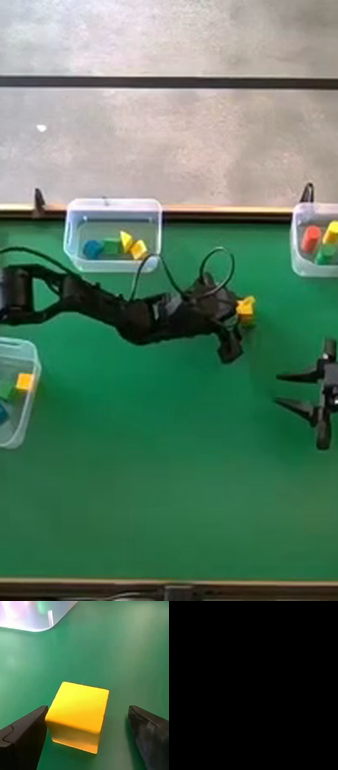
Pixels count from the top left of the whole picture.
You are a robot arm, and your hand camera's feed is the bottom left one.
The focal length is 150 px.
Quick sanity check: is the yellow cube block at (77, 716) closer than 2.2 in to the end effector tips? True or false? true
